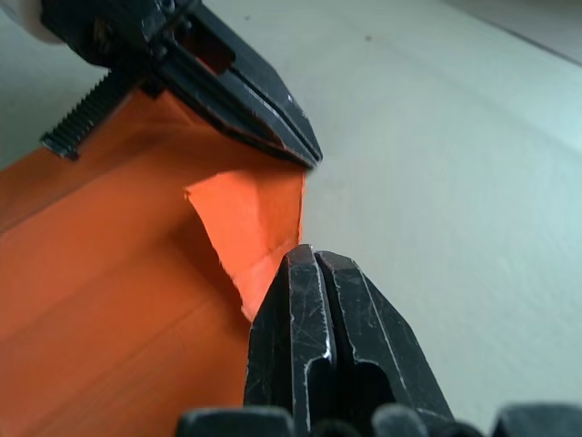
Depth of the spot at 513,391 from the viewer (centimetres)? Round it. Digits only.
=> 10
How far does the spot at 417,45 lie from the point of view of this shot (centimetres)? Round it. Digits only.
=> 18
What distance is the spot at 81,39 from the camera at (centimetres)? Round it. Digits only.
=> 12
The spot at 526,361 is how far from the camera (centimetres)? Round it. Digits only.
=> 10
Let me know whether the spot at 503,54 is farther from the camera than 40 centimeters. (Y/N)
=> N
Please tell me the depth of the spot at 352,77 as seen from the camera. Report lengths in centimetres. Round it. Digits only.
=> 17
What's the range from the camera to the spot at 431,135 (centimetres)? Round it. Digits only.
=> 15
